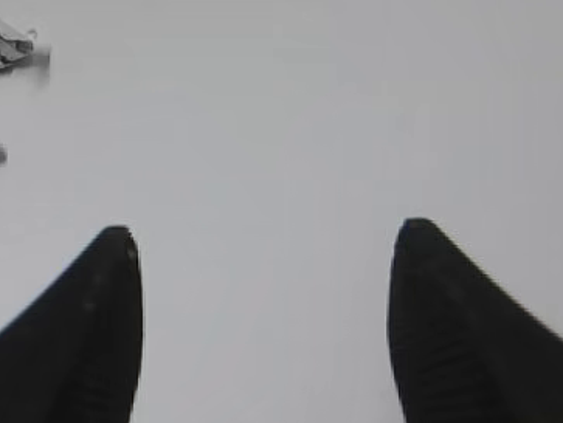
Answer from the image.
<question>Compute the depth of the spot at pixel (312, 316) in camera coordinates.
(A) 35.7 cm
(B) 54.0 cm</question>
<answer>(A) 35.7 cm</answer>
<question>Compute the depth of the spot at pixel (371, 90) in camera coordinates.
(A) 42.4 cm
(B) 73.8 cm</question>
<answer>(A) 42.4 cm</answer>
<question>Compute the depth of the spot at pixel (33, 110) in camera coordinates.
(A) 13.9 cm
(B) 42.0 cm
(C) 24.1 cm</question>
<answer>(B) 42.0 cm</answer>
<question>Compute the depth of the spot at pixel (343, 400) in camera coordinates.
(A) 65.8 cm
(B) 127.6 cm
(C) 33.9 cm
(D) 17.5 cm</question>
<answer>(C) 33.9 cm</answer>
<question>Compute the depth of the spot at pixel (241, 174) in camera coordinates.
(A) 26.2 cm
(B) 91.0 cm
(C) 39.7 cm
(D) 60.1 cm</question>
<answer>(C) 39.7 cm</answer>
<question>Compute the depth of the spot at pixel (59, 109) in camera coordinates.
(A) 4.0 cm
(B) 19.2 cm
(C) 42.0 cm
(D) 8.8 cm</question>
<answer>(C) 42.0 cm</answer>
